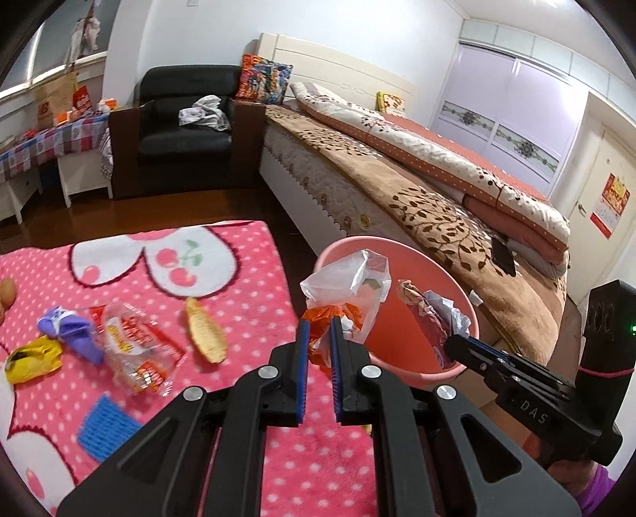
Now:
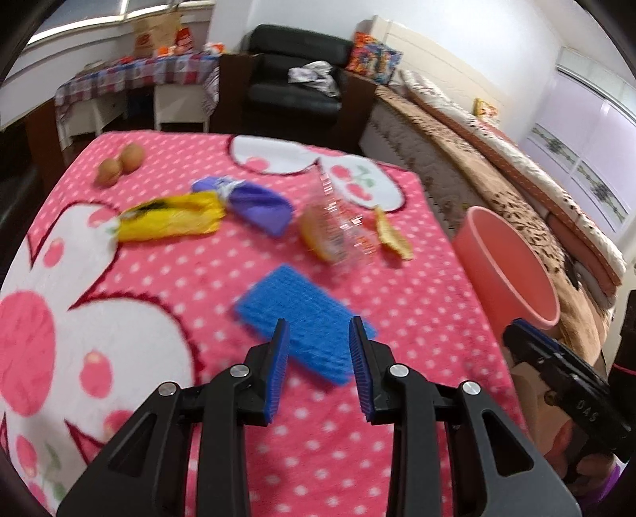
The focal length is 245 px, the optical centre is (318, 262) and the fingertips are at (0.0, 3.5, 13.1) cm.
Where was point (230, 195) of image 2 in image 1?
[59, 333]
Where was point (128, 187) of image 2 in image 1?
[10, 324]
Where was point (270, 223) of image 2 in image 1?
[89, 353]
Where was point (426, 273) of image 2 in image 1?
[252, 365]
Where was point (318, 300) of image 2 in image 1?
[127, 429]
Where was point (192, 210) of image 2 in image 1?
[37, 356]
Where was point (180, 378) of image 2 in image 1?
out of view
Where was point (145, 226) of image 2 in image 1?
[17, 375]
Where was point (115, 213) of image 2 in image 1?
[7, 353]
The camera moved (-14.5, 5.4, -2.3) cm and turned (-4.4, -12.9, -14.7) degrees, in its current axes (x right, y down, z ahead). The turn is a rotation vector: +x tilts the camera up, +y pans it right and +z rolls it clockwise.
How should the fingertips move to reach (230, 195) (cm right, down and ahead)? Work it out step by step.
In image 1: (59, 333)
Lens distortion: too large to triangulate
Estimated depth ≈ 20.3 cm
Right of the camera ≈ -7.9 cm
Down from the camera ≈ -5.9 cm
Offset = (right, down, depth) - fingertips = (-7.9, -5.9, 20.3) - (0.0, 3.5, 13.1) = (-7.9, -9.4, 7.2) cm
Between the fingers? no
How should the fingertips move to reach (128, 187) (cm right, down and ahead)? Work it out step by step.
In image 1: (10, 324)
Lens distortion: too large to triangulate
Estimated depth ≈ 20.1 cm
Right of the camera ≈ -21.0 cm
Down from the camera ≈ -8.3 cm
Offset = (right, down, depth) - fingertips = (-21.0, -8.3, 20.1) - (0.0, 3.5, 13.1) = (-21.0, -11.8, 7.0) cm
Between the fingers? no
